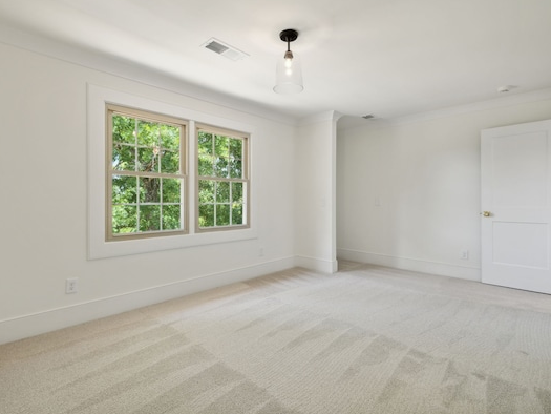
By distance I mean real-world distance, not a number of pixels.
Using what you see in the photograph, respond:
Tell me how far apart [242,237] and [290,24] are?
266cm

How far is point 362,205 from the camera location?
5.42 m

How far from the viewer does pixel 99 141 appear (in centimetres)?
276

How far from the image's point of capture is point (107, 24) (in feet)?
7.24

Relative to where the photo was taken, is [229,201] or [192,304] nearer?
[192,304]

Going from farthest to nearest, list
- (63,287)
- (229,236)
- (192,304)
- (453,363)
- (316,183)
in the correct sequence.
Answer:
(316,183), (229,236), (192,304), (63,287), (453,363)

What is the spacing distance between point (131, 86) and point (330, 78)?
6.80ft

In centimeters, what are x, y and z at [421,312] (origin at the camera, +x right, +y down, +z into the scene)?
(143, 104, 306)

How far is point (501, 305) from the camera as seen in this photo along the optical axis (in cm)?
330

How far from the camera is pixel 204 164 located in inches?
150

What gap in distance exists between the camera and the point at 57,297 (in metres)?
2.55

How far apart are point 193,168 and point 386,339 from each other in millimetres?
2649

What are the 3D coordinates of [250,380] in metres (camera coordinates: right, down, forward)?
(-0.16, 1.08, 1.91)

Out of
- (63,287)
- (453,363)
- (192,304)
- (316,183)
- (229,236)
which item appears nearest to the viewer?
(453,363)

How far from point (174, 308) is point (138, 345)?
762 mm

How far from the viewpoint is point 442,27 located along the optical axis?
2330 millimetres

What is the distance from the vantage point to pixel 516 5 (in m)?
2.07

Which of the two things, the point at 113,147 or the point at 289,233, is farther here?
the point at 289,233

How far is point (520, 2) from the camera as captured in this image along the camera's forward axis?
2037 mm

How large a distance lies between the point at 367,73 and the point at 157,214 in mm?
2710

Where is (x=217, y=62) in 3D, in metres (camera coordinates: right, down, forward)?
(-0.56, -1.38, 2.85)

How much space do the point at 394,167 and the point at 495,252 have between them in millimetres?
1821
